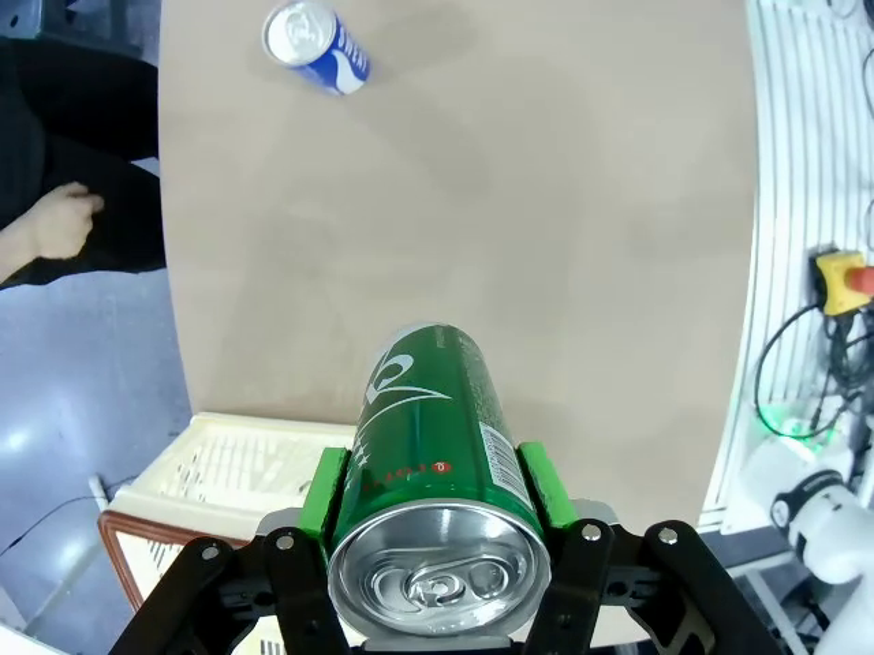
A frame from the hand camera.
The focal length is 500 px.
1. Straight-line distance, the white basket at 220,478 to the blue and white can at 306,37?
35.8 centimetres
